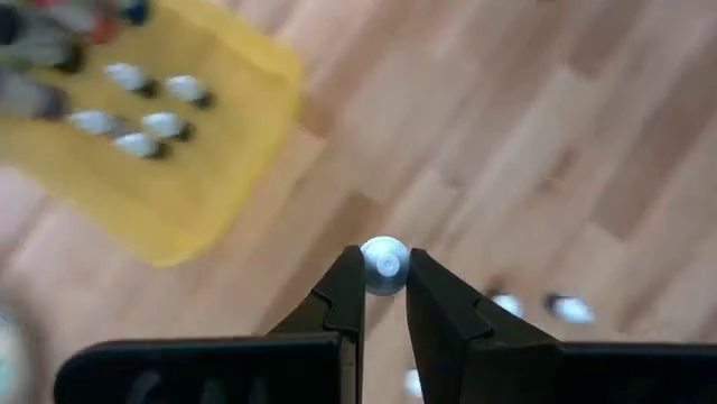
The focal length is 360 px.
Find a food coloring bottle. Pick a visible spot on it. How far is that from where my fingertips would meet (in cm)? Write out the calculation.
Where the fingertips would meet: at (394, 268), depth ≈ 11.0 cm
Food coloring bottle: at (384, 267), depth ≈ 10.0 cm
Forward = object depth - fingertip depth = 10.0 - 11.0 = -1.0 cm
Right of the fingertips ≈ -0.4 cm
Down from the fingertips ≈ -0.2 cm
Straight-line distance = √(forward² + right² + down²) = √((-1.0)² + (-0.4)² + (-0.2)²) = 1.1 cm
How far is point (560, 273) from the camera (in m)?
0.311
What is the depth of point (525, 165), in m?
0.315
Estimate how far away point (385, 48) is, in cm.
32.5
